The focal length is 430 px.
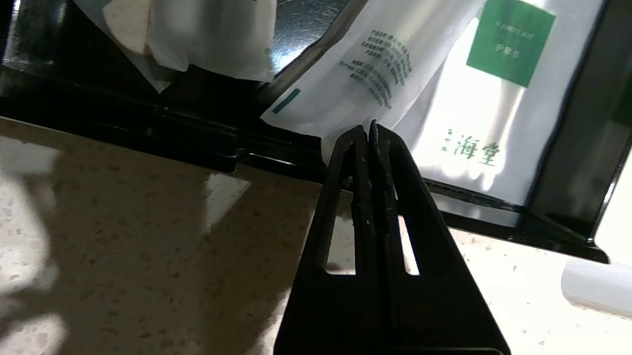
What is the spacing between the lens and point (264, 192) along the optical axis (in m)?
0.171

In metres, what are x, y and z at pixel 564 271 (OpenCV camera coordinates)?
(0.121, 0.046, 0.208)

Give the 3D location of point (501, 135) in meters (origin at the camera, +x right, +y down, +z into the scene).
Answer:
(0.071, -0.016, 0.164)

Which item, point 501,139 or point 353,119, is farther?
point 501,139

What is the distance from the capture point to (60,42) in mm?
137

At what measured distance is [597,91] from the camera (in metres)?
0.160

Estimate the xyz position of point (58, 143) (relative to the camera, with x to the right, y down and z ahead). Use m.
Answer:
(-0.090, -0.012, 0.154)

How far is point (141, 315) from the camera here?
0.172 metres

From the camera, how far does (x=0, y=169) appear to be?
0.152 m

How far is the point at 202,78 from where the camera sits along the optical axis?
5.77 inches

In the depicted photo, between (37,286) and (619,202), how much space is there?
0.841ft

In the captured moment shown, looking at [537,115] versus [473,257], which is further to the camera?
[473,257]

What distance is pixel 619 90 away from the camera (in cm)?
15.1

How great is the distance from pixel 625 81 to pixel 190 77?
154 millimetres

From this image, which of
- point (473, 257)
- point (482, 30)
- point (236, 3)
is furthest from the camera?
point (473, 257)

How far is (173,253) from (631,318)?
0.230 m

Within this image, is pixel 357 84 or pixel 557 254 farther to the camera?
pixel 557 254

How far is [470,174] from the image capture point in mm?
165

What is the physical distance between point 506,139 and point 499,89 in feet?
0.065

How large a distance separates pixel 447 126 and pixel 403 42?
0.043 meters

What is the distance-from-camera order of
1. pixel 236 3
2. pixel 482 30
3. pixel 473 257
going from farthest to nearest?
pixel 473 257 > pixel 482 30 > pixel 236 3

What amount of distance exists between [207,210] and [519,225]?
0.117 metres

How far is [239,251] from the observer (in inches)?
6.85
